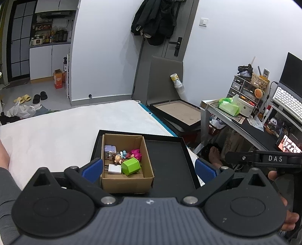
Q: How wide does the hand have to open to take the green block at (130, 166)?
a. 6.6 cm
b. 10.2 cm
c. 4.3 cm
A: a. 6.6 cm
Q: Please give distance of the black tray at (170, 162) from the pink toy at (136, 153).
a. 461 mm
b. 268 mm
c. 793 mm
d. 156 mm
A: d. 156 mm
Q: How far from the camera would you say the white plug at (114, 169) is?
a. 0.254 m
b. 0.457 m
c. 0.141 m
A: b. 0.457 m
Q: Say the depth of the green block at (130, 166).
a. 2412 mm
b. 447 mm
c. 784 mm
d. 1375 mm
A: b. 447 mm
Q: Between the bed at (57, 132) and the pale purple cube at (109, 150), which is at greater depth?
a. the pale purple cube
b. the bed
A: b. the bed
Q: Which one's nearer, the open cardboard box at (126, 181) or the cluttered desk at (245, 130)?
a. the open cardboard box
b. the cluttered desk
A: a. the open cardboard box
